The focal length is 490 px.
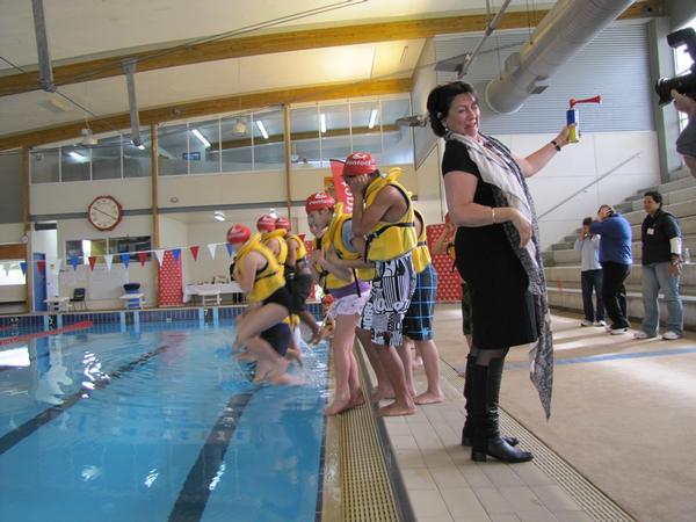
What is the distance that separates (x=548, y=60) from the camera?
27.3ft

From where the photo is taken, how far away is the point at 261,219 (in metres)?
5.31

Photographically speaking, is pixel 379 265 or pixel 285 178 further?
pixel 285 178

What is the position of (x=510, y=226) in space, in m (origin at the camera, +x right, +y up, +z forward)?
(0.61, 0.13, 1.84)

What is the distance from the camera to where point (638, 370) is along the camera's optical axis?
3645 millimetres

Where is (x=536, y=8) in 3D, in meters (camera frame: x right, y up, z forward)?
(4.40, 5.88, 11.41)

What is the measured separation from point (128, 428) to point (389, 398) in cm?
189

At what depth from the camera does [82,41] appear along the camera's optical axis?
1061 centimetres

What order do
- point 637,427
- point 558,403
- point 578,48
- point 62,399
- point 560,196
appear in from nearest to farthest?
point 637,427, point 558,403, point 62,399, point 578,48, point 560,196

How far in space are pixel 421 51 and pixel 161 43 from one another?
6.93 meters

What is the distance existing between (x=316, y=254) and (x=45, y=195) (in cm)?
1685

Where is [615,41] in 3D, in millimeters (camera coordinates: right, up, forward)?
(6493, 5338, 11875)

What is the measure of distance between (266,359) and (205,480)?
208 centimetres

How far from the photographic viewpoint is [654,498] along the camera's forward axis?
1.66m

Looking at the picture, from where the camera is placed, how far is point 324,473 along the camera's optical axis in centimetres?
258

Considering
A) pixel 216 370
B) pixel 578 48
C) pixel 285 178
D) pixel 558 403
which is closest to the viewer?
pixel 558 403

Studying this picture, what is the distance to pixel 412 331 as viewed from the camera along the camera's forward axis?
2.85m

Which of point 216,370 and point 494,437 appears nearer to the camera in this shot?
point 494,437

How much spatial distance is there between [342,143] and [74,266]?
9.33m

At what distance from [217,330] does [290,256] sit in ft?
18.7

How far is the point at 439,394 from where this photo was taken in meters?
3.06

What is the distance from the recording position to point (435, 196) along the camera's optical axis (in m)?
13.0

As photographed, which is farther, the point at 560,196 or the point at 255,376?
the point at 560,196
